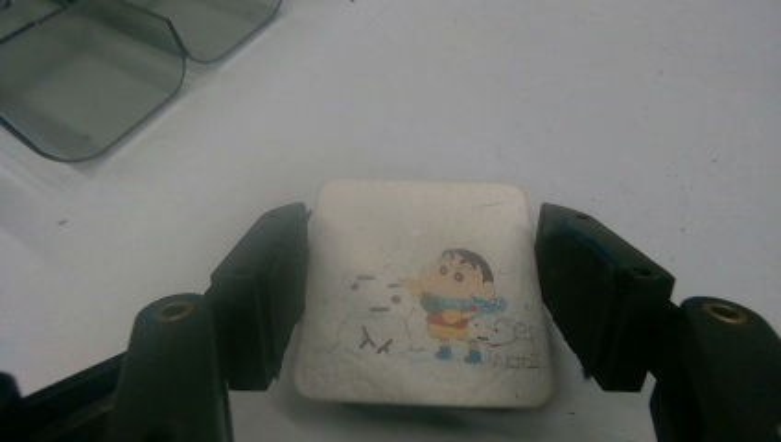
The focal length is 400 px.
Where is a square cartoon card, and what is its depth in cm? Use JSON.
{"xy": [424, 336], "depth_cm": 8.1}
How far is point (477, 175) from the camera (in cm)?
13.4
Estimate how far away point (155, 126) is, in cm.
15.0
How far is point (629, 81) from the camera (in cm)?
15.7
